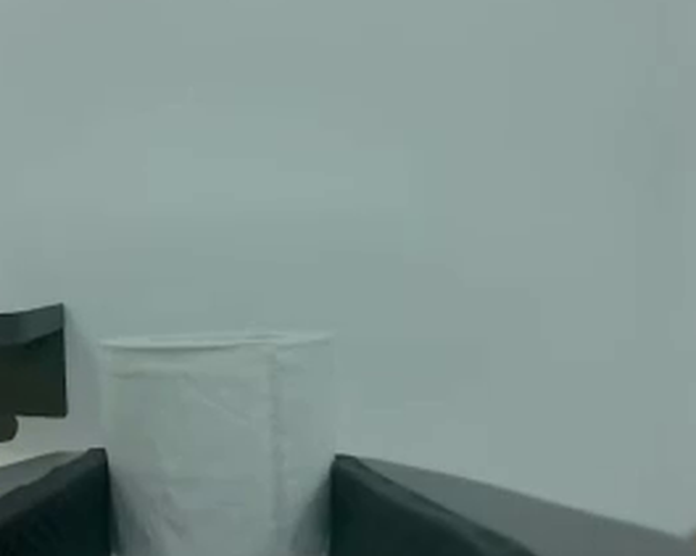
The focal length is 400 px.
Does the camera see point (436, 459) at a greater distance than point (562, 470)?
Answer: no
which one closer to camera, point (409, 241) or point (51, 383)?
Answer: point (51, 383)
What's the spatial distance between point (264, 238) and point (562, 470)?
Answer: about 17.3 inches
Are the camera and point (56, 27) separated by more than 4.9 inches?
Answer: yes
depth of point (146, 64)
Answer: about 10.9 inches
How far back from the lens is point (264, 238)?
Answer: about 12.5 inches
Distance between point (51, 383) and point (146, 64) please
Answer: about 11.1 inches
